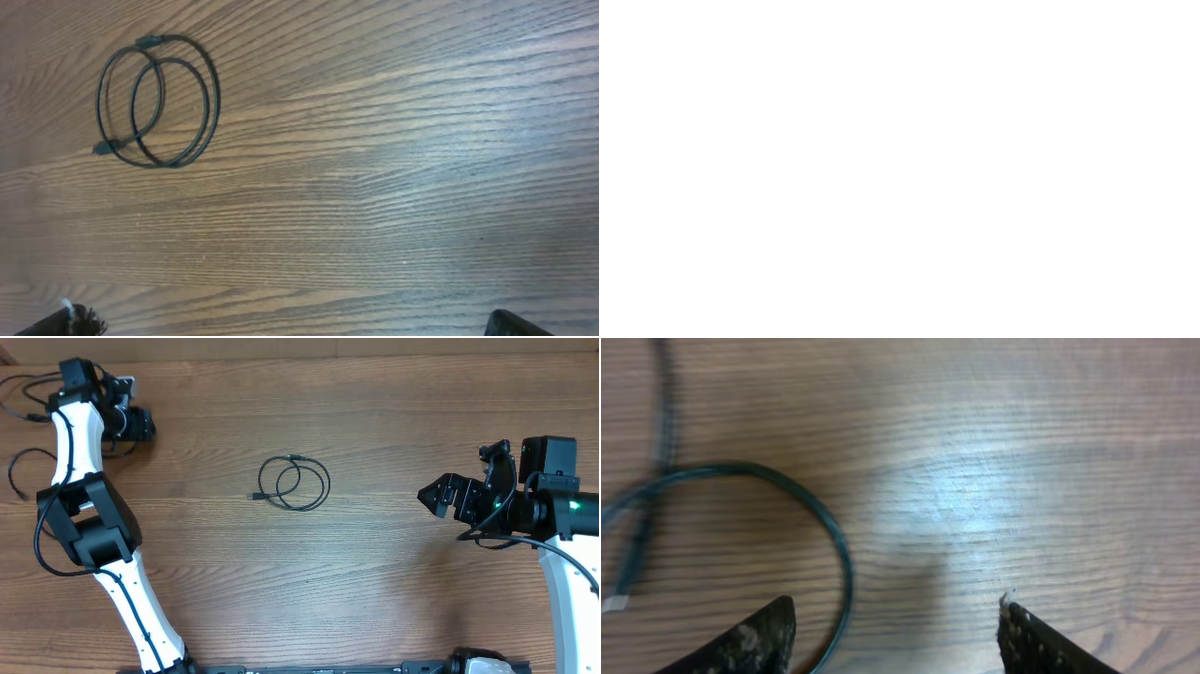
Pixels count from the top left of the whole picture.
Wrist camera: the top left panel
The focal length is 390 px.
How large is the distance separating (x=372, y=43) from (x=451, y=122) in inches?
3.29

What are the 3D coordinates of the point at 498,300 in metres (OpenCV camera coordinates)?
(0.134, 0.089, 0.259)

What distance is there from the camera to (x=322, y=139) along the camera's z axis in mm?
318

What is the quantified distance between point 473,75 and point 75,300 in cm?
51.3

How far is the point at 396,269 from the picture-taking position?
29.2 centimetres

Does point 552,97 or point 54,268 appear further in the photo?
point 54,268

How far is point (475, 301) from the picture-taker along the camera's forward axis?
26.6cm

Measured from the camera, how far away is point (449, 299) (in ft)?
0.897

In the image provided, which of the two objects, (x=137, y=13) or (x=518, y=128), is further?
(x=137, y=13)

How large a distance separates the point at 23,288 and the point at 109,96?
1.073 ft

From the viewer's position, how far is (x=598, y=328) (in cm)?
23.3

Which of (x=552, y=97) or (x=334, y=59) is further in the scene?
(x=334, y=59)

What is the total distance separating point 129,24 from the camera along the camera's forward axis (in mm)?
423

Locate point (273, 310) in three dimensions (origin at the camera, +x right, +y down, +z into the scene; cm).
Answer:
(-2.3, 12.7, 34.4)

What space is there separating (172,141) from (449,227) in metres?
0.273

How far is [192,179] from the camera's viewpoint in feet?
1.263

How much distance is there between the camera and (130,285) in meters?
0.434
